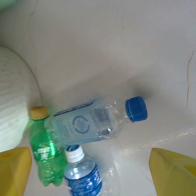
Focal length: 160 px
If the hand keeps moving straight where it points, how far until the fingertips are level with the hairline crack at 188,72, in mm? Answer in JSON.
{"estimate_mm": 125}
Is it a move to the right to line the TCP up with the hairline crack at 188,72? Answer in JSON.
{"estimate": true}
